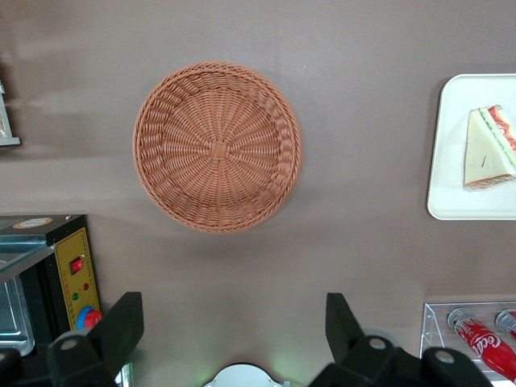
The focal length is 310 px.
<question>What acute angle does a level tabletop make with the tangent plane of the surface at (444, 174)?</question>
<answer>0°</answer>
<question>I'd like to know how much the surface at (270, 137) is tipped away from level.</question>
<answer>5°</answer>
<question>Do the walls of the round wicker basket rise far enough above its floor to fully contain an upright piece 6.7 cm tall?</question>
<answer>No</answer>
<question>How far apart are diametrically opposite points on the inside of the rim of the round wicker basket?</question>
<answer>27.5 cm</answer>
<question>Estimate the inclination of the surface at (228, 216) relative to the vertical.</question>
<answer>42°</answer>
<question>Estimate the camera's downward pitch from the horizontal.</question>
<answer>77°</answer>
